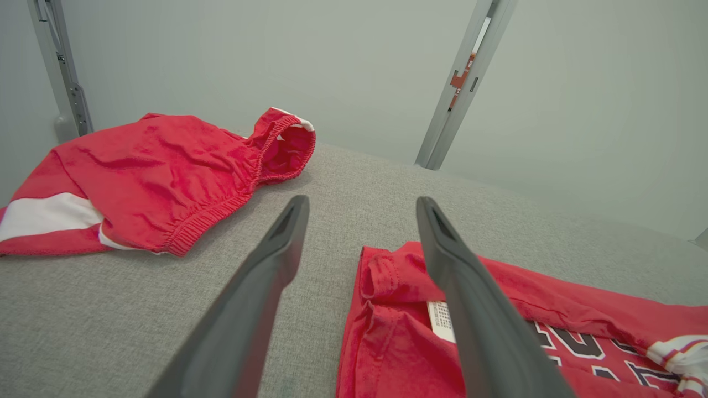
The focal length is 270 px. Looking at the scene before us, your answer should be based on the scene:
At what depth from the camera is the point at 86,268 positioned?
18.7cm

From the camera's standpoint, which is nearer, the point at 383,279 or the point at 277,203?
the point at 383,279

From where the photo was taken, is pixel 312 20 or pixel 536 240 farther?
pixel 312 20

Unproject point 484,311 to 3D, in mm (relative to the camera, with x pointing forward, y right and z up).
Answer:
(63, 31, -29)

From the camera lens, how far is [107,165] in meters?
0.246

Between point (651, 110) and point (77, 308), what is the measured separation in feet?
3.601

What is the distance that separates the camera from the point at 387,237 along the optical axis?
0.906 feet

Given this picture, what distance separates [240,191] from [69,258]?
134mm

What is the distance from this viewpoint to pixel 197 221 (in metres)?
0.212

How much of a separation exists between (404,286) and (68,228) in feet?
0.841

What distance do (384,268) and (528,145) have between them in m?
0.727

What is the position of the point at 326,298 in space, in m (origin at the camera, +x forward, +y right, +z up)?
(0.206, -0.021, -0.083)

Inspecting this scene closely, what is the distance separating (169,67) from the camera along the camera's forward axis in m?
0.680

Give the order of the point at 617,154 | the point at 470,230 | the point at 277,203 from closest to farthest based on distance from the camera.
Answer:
the point at 277,203, the point at 470,230, the point at 617,154

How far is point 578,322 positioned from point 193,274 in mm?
311

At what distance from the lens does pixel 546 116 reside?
0.681 metres

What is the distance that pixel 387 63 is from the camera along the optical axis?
64.7cm

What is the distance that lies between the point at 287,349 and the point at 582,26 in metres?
0.831

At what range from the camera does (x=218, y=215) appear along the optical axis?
22.7 cm

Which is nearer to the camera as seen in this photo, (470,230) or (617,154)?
(470,230)

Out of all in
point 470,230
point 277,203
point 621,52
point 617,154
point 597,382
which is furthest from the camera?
point 617,154

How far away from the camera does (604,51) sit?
594 millimetres

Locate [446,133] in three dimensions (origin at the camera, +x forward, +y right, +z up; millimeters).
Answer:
(727, 252, 155)
